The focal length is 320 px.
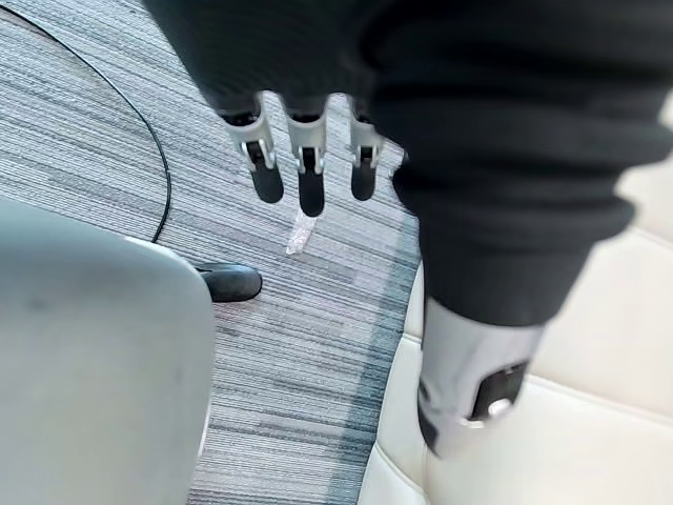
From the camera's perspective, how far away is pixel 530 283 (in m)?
0.060

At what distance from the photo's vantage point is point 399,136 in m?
0.063

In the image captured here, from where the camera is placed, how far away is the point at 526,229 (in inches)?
2.20

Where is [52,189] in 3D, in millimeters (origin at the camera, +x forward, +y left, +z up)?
(484, 450, 107)

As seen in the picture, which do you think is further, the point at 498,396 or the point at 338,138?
the point at 338,138

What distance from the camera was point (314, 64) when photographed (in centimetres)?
6.8

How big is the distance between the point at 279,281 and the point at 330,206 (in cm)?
17.9

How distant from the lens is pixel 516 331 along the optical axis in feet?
0.211

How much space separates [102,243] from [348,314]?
1.611ft

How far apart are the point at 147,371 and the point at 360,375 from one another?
1.660ft

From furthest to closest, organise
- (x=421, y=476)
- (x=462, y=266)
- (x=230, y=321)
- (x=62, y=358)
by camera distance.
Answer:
(x=230, y=321) > (x=421, y=476) > (x=62, y=358) > (x=462, y=266)

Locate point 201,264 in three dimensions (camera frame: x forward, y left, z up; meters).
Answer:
(0.544, 0.248, -0.007)

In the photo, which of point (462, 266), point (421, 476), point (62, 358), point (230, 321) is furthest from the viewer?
point (230, 321)

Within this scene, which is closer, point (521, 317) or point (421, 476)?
point (521, 317)

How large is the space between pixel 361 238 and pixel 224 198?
0.269 metres

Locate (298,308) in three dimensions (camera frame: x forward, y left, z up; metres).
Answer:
(0.599, 0.091, -0.092)

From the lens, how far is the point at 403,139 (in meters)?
0.062

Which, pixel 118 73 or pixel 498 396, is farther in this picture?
pixel 118 73

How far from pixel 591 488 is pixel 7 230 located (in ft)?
1.526

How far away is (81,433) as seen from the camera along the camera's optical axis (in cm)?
14.7

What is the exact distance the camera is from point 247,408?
0.562 m

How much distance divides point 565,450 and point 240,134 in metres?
0.389

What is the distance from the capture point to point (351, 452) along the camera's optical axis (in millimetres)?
617
